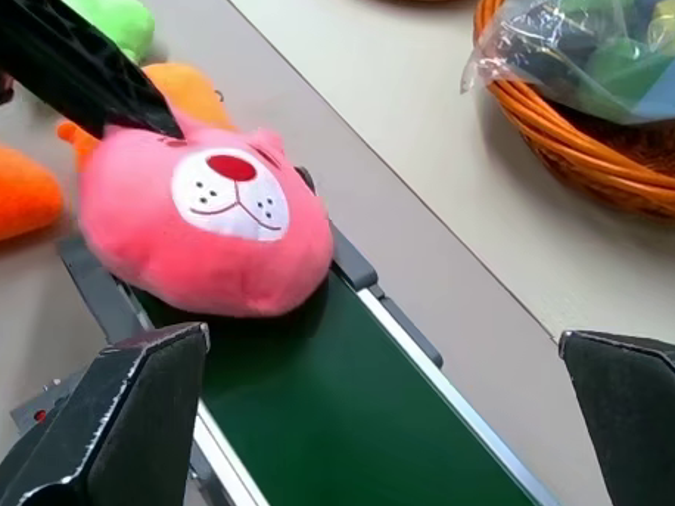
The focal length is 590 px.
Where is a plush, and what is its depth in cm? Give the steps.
Position in the image: (202, 219)
Opposite edges: (79, 187), (332, 244)
Apparent size = sqrt((332 - 79)^2 + (244 - 187)^2) = 259 px
Physical size: about 9.4 cm
Depth = focal length * physical size / apparent size = 590 * 9.4 / 259 = 21.4 cm
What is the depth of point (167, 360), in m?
0.081
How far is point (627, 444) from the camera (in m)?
0.084
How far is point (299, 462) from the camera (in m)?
0.211
